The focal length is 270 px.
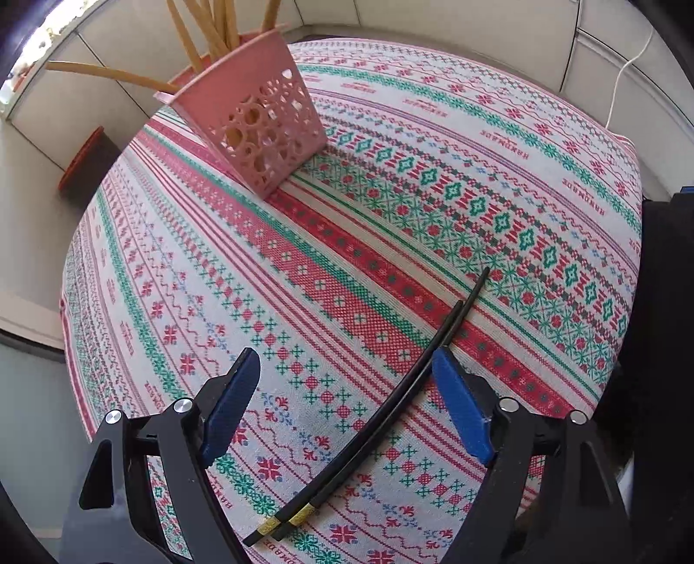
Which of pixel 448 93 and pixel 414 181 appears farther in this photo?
pixel 448 93

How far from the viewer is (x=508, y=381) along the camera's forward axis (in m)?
0.110

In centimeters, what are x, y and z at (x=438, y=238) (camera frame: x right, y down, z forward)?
(5.1, -2.5, 14.3)

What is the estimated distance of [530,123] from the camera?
0.155m

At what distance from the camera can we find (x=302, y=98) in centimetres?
14.0

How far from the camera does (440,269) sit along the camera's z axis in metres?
0.137

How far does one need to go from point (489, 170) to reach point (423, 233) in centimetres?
7.0

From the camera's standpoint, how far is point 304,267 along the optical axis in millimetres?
155

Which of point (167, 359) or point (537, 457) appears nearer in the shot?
point (537, 457)

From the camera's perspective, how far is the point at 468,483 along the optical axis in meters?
0.097

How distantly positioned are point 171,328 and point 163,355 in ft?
0.072

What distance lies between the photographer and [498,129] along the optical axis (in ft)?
0.522

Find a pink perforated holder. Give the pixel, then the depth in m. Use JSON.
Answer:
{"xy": [256, 130], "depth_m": 0.136}

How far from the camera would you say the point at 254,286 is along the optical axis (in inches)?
6.23

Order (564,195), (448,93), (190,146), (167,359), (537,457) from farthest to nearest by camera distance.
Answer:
(190,146)
(448,93)
(167,359)
(564,195)
(537,457)

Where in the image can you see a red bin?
[83,161]

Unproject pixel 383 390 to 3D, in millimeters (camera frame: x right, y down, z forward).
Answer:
(18, 52, 124)

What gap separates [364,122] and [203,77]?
13.2 cm

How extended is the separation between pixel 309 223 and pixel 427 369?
0.362ft

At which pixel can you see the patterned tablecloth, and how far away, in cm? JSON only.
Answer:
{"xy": [304, 278], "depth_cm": 15.3}
